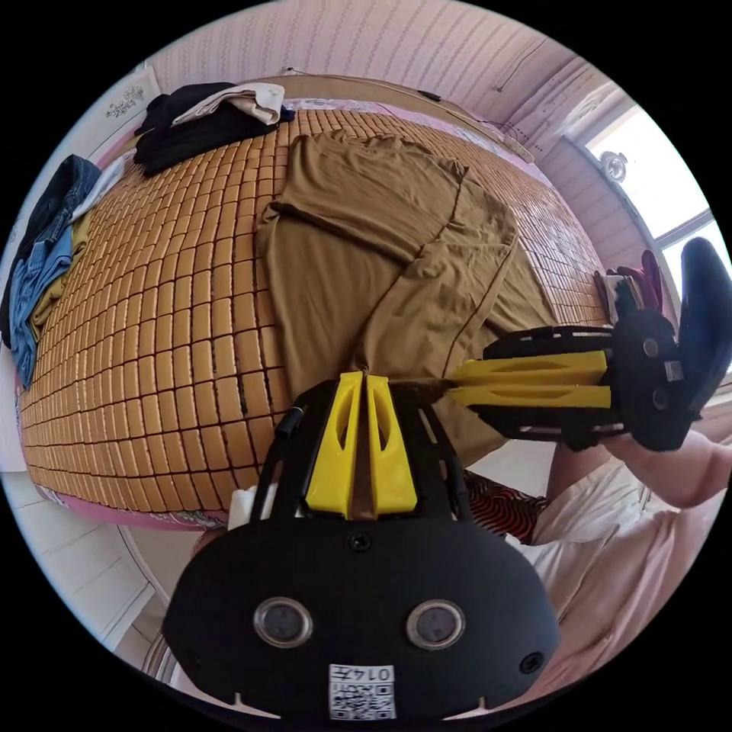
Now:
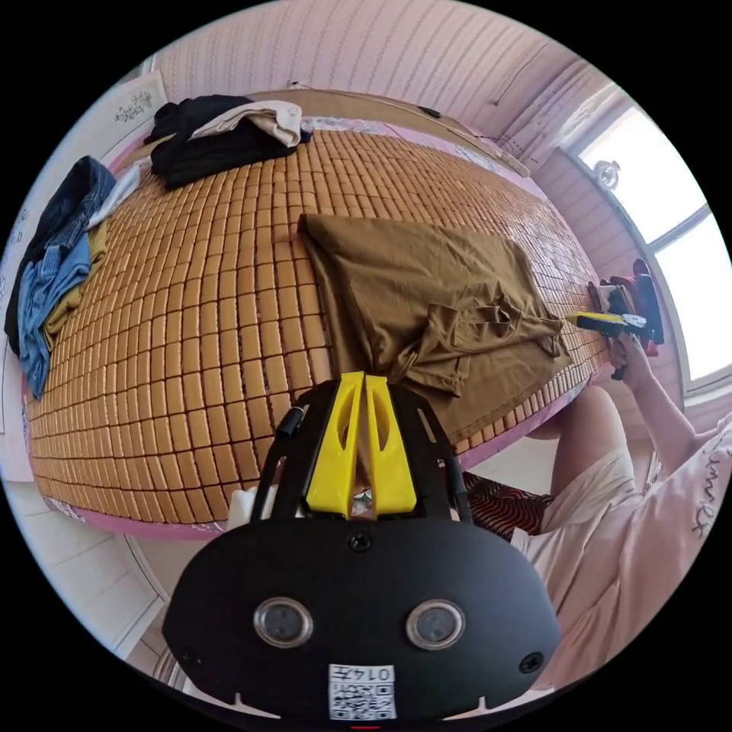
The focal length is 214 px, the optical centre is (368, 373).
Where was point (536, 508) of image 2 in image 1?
[529, 510]
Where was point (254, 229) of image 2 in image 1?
[220, 206]
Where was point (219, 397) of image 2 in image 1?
[169, 382]
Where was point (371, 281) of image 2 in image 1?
[339, 253]
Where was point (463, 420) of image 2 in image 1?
[443, 416]
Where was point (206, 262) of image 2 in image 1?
[170, 242]
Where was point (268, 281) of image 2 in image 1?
[224, 256]
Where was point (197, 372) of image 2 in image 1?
[150, 356]
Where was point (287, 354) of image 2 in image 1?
[236, 335]
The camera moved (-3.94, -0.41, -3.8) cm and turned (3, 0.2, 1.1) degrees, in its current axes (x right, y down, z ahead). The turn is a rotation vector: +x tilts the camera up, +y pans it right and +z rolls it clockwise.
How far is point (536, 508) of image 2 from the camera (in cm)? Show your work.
Match in image 1: (529, 510)
Lens distortion: too large to triangulate
Depth: about 29.7 cm
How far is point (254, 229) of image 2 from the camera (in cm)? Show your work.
Match in image 1: (220, 206)
Lens distortion: too large to triangulate
Depth: about 23.8 cm
